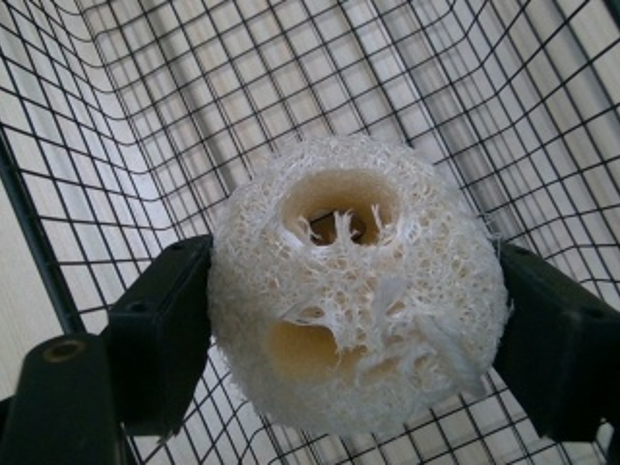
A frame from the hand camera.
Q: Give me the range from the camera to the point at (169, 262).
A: about 8.0 centimeters
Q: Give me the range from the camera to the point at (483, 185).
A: about 16.9 centimeters
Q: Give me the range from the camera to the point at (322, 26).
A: about 17.7 centimeters
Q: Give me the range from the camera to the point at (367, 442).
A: about 17.0 centimeters
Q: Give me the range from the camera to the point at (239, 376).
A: about 7.6 centimeters
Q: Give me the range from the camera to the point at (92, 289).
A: about 18.2 centimeters
